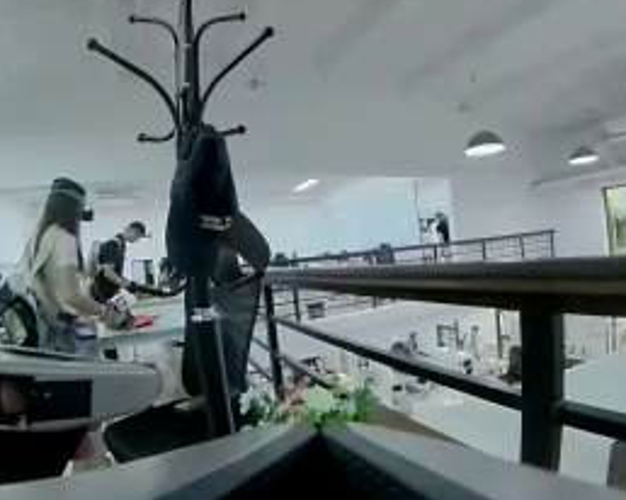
Prompt: how far pixel (83, 108) from pixel (61, 6)
Measure in feet. Don't use digits.
Response: Four feet

Prompt: How far back from the lens is pixel (61, 6)? Measure in feet. Don't use digits.
Response: Eight feet

Prompt: quick q: pixel (83, 108) under 27 feet from the cam? Write 1 for yes and 0 for no.
Response: 1

Prompt: In terms of distance from the camera, does pixel (120, 163) exceed pixel (399, 222)? Write 1 for yes and 0 for no.
Response: 0

Prompt: Give me the depth of pixel (416, 18). Measure in feet. Don't use digits.
Response: Eleven feet

Prompt: Depth reading at pixel (440, 42)? Measure in feet. Don't use digits.
Response: Thirteen feet

Prompt: How far into the scene is pixel (294, 129), counting from the camera? Measure in feet. Don't use digits.
Response: Fourteen feet

Prompt: Measure how far pixel (120, 163) and pixel (294, 129) are from each other. Measure in feet. Don't use digits.
Response: Seven feet

